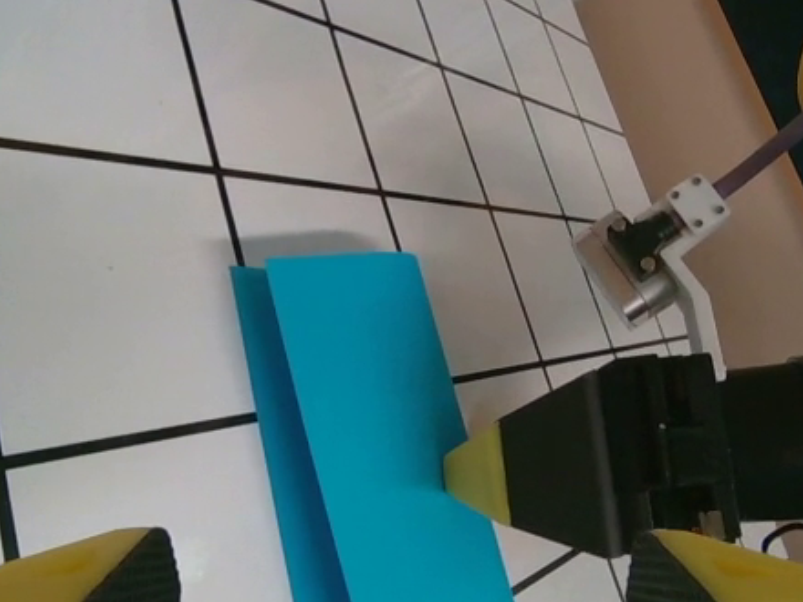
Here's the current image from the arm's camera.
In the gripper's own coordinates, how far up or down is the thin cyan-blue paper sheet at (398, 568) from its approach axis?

down by 12.4 cm

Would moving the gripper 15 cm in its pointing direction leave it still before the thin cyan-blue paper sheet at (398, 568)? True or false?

false

